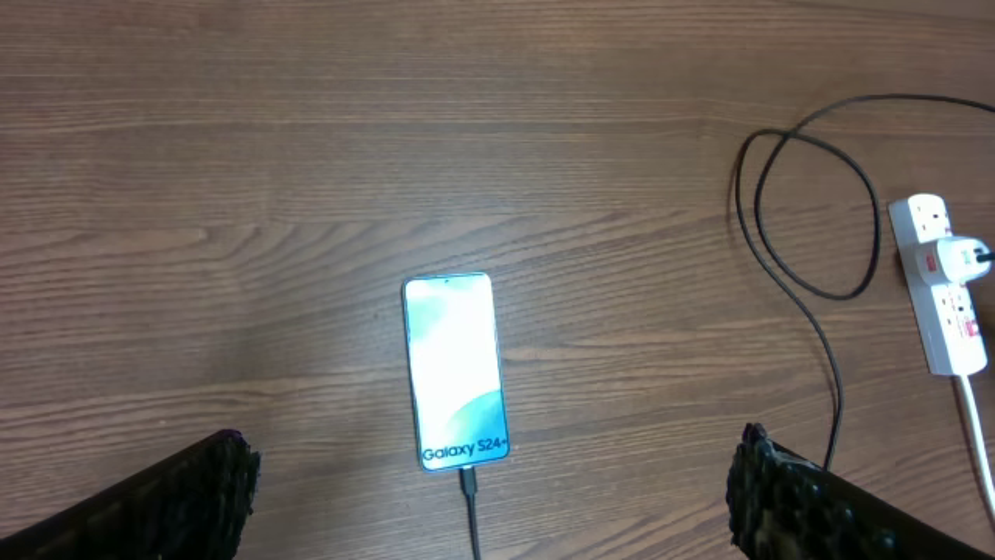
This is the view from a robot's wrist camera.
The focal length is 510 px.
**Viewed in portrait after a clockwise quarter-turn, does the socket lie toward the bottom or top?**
bottom

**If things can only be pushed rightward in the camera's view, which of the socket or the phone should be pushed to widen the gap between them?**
the socket

